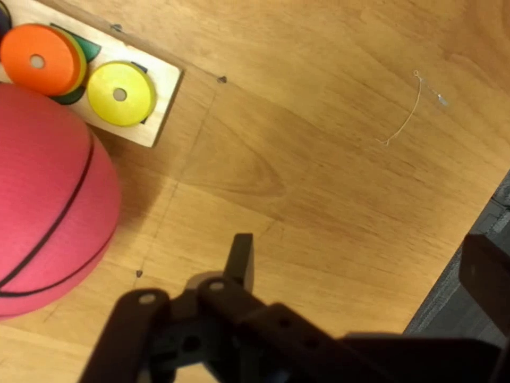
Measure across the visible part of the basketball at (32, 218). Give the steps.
Real size ≈ 10.3 cm
Opposite edges: (32, 91), (32, 310)
Apparent size = 310 - 91 = 219 px
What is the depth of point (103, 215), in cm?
19.3
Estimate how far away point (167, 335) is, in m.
0.108
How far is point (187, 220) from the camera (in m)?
0.282
